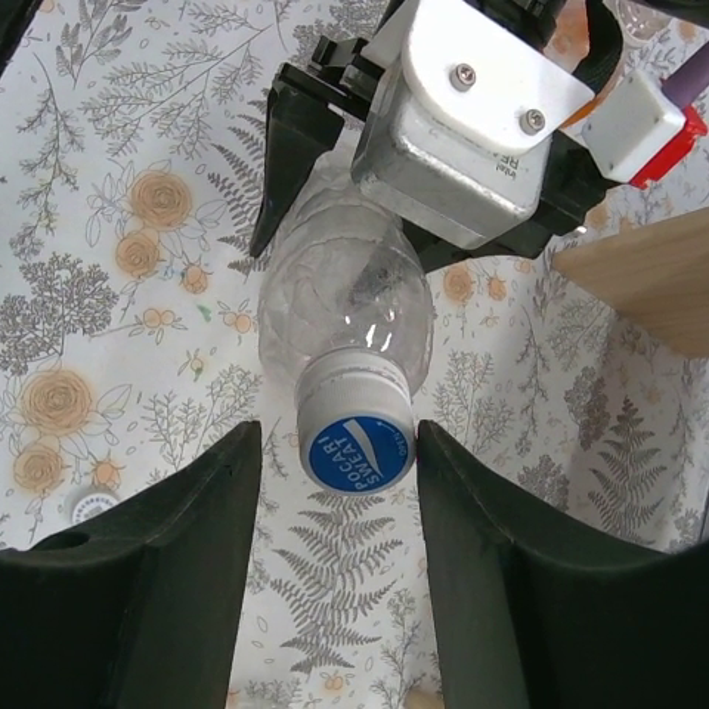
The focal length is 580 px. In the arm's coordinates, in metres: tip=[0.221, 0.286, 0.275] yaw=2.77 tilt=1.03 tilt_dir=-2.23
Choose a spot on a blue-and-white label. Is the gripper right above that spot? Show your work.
Blue-and-white label: pixel (361, 451)
Spot straight below the gripper: (337, 435)
Error right in the picture ≈ 0.004 m
Error up in the picture ≈ -0.004 m
Picture right, in the arm's axes = (cos(yaw), sin(yaw)) = (cos(2.77), sin(2.77)) = (-0.932, 0.363)
Picture up, in the arm's axes = (-sin(yaw), cos(yaw)) = (-0.363, -0.932)
Move = error right × picture right + error up × picture up = 0.004 × (-0.932, 0.363) + (-0.004) × (-0.363, -0.932) = (-0.002, 0.005) m
New position = tip + move = (0.221, 0.286) + (-0.002, 0.005) = (0.219, 0.291) m
Length of the move = √((-0.002)² + 0.005²) = 0.005 m
Lined up (within 0.02 m)? 0.005 < 0.02, so yes
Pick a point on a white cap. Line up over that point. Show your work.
White cap: pixel (353, 398)
Spot straight below the gripper: (337, 435)
Error right in the picture ≈ 0.001 m
Error up in the picture ≈ 0.009 m
Picture right, in the arm's axes = (cos(yaw), sin(yaw)) = (cos(2.77), sin(2.77)) = (-0.932, 0.363)
Picture up, in the arm's axes = (-sin(yaw), cos(yaw)) = (-0.363, -0.932)
Move = error right × picture right + error up × picture up = 0.001 × (-0.932, 0.363) + 0.009 × (-0.363, -0.932) = (-0.004, -0.008) m
New position = tip + move = (0.221, 0.286) + (-0.004, -0.008) = (0.217, 0.278) m
Length of the move = √((-0.004)² + (-0.008)²) = 0.009 m
Lined up before moving (within 0.02 m)? 0.009 < 0.02, so yes
